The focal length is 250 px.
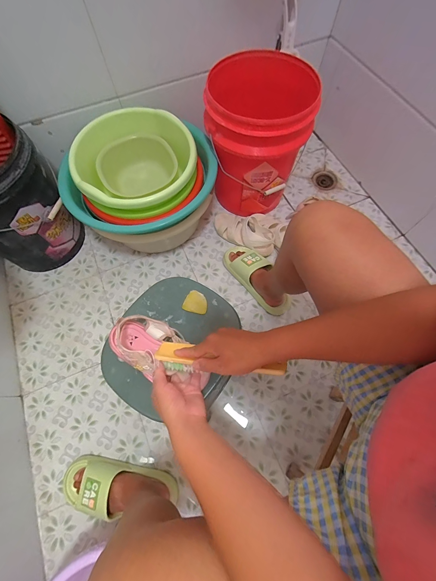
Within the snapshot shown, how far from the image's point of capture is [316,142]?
1.17 meters

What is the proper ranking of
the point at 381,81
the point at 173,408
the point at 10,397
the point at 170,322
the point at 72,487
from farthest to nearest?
the point at 381,81 > the point at 10,397 > the point at 72,487 > the point at 170,322 > the point at 173,408

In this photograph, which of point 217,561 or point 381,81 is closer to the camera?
point 217,561

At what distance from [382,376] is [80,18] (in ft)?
3.50

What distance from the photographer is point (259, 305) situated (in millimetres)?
834

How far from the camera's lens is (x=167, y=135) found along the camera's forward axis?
81.6 cm

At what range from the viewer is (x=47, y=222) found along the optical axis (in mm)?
759

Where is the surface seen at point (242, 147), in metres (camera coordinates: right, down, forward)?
(0.067, -0.394, 0.696)

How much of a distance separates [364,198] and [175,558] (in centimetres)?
118.1

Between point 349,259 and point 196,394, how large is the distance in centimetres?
30.2

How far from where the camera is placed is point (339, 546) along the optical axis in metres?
0.28

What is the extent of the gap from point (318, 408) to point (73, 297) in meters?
0.85

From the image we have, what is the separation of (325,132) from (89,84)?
0.95m

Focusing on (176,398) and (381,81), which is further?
(381,81)

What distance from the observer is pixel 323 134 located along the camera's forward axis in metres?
1.14

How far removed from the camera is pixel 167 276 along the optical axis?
0.89 metres

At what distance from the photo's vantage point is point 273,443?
0.69m

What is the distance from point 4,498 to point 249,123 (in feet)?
3.47

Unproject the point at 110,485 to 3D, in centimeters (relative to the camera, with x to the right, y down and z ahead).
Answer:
(-25.1, 45.6, 59.2)

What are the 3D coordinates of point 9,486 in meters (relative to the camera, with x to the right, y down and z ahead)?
(-0.496, 0.467, 0.604)

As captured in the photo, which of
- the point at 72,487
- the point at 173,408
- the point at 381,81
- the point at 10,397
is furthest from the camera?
the point at 381,81

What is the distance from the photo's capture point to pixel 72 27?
68.1 cm
